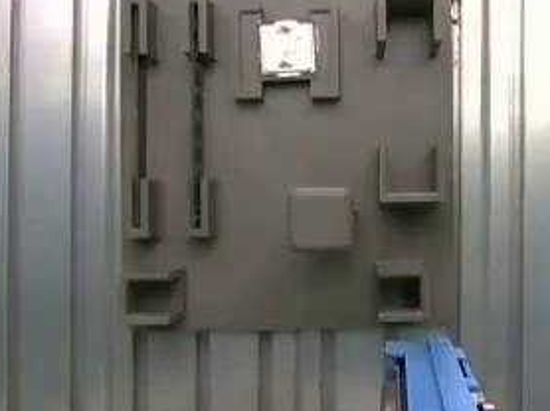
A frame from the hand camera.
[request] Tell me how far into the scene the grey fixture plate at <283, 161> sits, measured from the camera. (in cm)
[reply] 49.4 cm.
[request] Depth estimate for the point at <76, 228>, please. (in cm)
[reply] 52.0 cm.
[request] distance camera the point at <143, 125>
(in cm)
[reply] 50.1 cm.
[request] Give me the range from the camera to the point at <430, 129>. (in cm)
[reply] 48.5 cm.
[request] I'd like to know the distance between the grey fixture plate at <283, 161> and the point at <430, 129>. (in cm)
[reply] 9.4 cm.
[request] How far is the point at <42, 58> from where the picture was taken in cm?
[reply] 52.3 cm.
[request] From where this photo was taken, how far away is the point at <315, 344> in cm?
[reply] 49.8 cm.
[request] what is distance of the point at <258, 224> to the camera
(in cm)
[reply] 49.7 cm.
